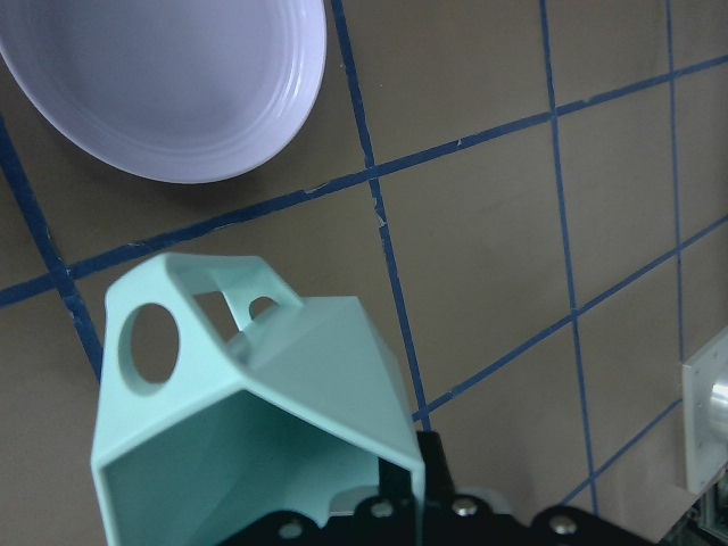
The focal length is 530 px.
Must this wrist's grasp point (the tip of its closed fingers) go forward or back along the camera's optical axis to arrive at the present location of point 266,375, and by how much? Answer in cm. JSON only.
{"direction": "back", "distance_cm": 3.4}

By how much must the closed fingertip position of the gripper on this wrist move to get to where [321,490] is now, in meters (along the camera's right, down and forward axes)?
(-0.028, 0.015, 0.018)

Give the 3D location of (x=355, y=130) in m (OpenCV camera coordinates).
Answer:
(-0.009, -0.117, 0.426)

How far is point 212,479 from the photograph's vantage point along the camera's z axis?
173 millimetres

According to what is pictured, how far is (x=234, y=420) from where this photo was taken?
19.6 centimetres

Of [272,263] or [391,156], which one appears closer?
[272,263]

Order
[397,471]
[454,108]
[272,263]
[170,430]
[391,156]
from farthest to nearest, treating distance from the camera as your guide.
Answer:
[454,108]
[391,156]
[272,263]
[170,430]
[397,471]

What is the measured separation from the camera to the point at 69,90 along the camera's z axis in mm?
303

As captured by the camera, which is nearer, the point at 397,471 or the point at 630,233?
the point at 397,471

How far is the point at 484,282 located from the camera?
1.769 feet

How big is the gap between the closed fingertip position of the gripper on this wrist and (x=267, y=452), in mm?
62

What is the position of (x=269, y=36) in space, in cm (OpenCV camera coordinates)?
(-6.9, -16.7, 36.9)

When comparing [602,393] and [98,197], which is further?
[602,393]

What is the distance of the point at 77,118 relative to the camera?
0.303 m

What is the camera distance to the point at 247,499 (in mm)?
178

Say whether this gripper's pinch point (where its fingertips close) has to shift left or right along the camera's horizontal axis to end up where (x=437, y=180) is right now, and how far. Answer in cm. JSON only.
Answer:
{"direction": "right", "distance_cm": 5.2}

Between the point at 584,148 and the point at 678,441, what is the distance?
560mm

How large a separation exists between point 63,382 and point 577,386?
0.572 m

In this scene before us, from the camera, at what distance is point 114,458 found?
128 mm

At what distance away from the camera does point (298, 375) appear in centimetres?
13.5

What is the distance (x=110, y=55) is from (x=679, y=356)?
0.848 m

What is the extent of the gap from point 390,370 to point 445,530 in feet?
0.227

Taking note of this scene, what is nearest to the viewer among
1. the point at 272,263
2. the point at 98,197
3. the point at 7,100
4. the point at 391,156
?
the point at 7,100

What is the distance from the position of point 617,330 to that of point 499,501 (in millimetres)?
650

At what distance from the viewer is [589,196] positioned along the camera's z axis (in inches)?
24.28

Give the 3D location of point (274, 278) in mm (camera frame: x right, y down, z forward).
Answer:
(-39, 1, 224)

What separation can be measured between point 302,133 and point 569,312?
40.2 cm
